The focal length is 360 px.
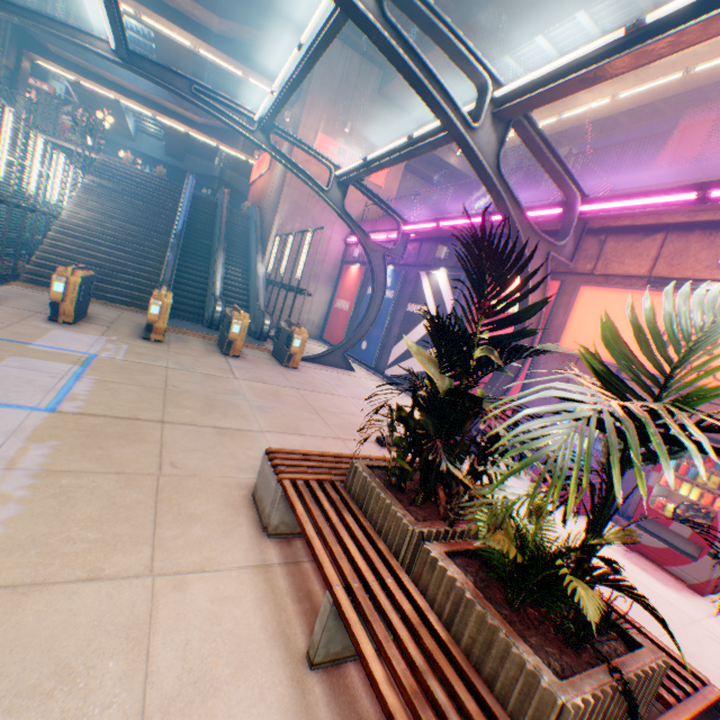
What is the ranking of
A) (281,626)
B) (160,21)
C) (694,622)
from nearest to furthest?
(281,626) < (694,622) < (160,21)

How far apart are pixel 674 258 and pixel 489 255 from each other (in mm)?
6219

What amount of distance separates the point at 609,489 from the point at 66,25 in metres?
14.0

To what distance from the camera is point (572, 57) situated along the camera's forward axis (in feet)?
16.2

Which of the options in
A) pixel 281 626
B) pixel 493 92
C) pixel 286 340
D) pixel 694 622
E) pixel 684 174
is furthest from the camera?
pixel 286 340

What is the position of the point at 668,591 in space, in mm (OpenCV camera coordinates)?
(4282, 3206, 4992)

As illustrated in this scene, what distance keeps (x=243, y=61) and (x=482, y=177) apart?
18.2m

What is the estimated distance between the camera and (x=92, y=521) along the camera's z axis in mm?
3150

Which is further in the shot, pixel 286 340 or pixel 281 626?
pixel 286 340

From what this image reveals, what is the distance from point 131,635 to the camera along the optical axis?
2338mm

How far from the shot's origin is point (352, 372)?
1432 cm

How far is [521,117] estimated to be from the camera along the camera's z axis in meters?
6.67

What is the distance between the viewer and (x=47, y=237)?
47.6 ft

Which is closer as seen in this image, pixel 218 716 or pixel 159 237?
pixel 218 716

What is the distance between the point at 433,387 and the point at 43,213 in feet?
53.4

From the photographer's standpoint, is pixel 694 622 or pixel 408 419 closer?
pixel 408 419

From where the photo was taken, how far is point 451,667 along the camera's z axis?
2096mm

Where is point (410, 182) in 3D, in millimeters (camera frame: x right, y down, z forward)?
(3485, -12335, 25062)

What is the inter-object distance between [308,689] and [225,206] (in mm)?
22240

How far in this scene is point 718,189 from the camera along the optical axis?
234 inches

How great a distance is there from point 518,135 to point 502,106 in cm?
84

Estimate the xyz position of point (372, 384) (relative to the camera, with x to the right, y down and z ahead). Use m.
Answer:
(0.48, 0.89, 13.29)

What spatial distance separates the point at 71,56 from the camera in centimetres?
2445
